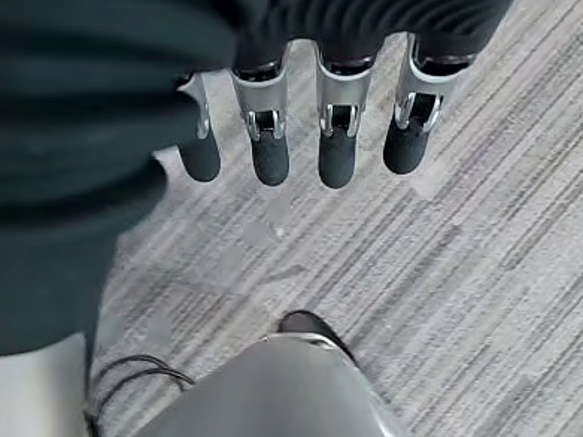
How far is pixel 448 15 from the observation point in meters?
0.089

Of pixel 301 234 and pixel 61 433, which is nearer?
pixel 61 433

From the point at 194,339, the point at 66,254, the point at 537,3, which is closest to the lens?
the point at 66,254

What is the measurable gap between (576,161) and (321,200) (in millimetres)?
301

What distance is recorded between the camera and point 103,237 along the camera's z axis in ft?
0.204

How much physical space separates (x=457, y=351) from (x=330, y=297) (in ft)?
0.517

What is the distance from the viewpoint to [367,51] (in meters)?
0.112

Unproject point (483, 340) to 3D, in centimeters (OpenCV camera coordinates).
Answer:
(22.0, 14.0, 52.7)

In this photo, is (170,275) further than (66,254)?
Yes

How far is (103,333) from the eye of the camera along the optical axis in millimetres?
532

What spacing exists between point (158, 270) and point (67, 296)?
0.502 meters

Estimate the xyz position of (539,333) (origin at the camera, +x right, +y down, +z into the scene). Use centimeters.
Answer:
(28.3, 13.1, 52.8)

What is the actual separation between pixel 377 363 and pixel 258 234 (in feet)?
0.666

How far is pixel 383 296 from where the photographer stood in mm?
538

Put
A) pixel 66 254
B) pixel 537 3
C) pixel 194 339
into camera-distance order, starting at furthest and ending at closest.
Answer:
pixel 537 3, pixel 194 339, pixel 66 254

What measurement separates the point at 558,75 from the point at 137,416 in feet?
2.072

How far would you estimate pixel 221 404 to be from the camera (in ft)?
0.565

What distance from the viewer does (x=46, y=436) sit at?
70 millimetres

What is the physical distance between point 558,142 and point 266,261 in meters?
0.369

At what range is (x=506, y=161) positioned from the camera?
22.47 inches

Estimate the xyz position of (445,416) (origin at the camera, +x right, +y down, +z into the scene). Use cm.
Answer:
(17.4, 22.4, 50.9)

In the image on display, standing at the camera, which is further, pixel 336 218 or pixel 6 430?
pixel 336 218

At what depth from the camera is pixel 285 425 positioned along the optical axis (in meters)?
0.172
